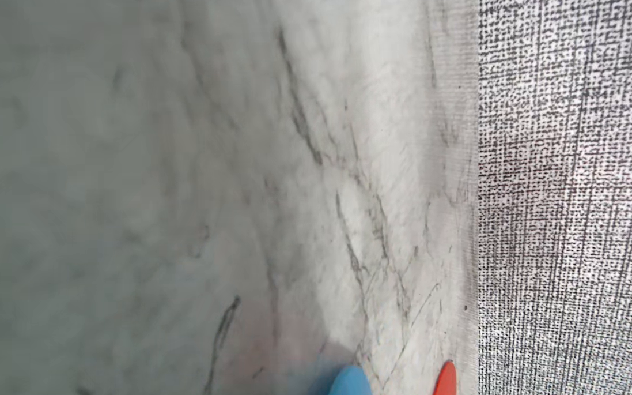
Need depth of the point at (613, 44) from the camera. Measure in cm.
Approximately 25.5 cm.

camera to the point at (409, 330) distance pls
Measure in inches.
Approximately 6.6 in.

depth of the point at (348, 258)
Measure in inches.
Approximately 4.4 in.

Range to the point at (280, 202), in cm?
Approximately 8.3 cm.

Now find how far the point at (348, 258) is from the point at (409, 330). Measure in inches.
Approximately 2.9 in.

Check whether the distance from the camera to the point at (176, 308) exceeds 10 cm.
No.

